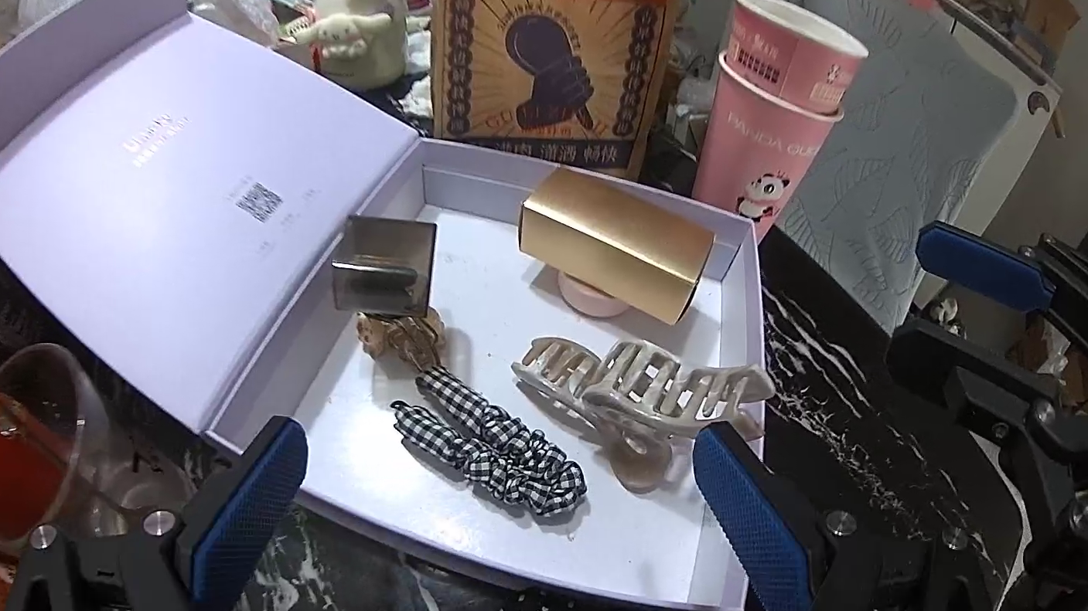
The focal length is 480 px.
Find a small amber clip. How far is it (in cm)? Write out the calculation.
Location: (401, 338)
Edge pixels: (363, 346), (445, 340)
Size in pixels = sqrt((445 - 363)^2 + (346 - 340)^2) = 82 px
Real size: about 4.5 cm
Distance from the camera = focal length * real size / size in pixels = 480 * 4.5 / 82 = 26.3 cm
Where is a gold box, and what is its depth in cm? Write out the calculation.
Location: (613, 246)
Edge pixels: (526, 200), (699, 280)
Size in pixels = sqrt((699 - 526)^2 + (280 - 200)^2) = 191 px
Real size: about 9.9 cm
Distance from the camera = focal length * real size / size in pixels = 480 * 9.9 / 191 = 24.9 cm
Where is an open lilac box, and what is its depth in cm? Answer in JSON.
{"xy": [721, 566], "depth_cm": 15.7}
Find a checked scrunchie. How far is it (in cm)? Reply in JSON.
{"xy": [498, 458], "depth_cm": 19.6}
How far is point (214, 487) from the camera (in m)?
0.076
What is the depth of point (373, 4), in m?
0.374
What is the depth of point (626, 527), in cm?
19.8
